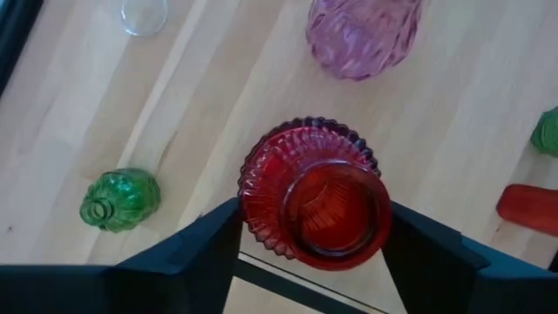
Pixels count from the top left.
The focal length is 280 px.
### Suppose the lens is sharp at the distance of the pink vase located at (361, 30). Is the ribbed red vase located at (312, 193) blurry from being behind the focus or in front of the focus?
in front of the focus

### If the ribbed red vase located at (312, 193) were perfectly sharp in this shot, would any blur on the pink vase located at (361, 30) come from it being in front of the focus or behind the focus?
behind the focus

